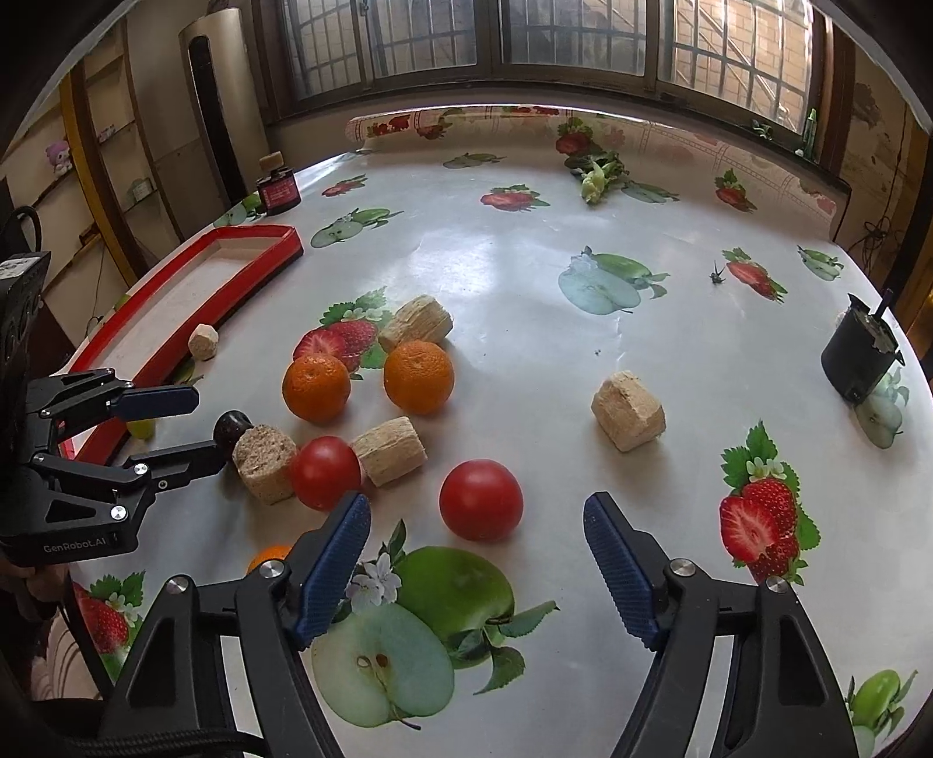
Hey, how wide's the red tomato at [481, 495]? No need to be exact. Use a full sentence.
The real width of the red tomato at [481, 495] is roughly 0.03 meters.
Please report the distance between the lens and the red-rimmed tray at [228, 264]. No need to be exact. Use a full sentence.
The red-rimmed tray at [228, 264] lies at roughly 0.31 meters from the camera.
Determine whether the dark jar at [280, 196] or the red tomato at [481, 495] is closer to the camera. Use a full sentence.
Of the dark jar at [280, 196] and the red tomato at [481, 495], nearest the camera position is the red tomato.
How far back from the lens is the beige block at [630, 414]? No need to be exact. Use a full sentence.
The beige block at [630, 414] appears at a camera distance of 0.14 meters.
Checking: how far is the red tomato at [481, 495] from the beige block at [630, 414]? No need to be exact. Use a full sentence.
As the crow flies, the red tomato at [481, 495] to the beige block at [630, 414] is 0.07 meters.
